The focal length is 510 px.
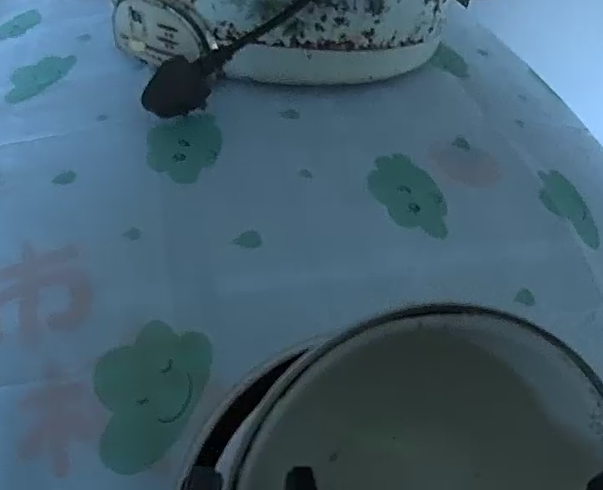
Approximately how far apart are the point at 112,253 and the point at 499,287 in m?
0.196

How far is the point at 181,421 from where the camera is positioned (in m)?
0.183

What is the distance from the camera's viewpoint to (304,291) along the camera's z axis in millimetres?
232

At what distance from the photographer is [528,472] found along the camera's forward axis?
0.122 metres

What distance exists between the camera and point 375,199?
0.280 metres

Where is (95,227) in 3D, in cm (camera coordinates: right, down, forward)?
(-10.2, -1.2, 24.1)

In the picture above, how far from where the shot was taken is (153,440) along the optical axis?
177 millimetres

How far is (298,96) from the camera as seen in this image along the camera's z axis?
338 millimetres

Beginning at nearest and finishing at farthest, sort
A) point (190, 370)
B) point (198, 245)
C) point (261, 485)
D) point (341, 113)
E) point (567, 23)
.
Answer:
point (261, 485), point (190, 370), point (198, 245), point (341, 113), point (567, 23)

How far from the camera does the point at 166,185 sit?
26.5 centimetres

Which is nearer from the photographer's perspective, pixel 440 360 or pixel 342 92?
pixel 440 360

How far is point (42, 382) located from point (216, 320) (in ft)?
0.260

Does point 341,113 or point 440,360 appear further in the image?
point 341,113

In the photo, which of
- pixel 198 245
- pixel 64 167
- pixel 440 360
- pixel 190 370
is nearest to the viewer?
pixel 440 360

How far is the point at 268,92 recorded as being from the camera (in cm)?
33.6

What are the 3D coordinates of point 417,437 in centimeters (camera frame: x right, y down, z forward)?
(3.3, 5.2, 13.2)

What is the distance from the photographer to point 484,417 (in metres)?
0.129

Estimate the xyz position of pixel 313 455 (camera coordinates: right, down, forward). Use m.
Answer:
(0.004, 0.055, 0.127)

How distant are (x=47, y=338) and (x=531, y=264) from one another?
0.253m

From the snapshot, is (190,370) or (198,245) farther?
(198,245)

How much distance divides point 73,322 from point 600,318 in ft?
0.908

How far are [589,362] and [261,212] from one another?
18.9 centimetres

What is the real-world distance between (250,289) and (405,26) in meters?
0.211
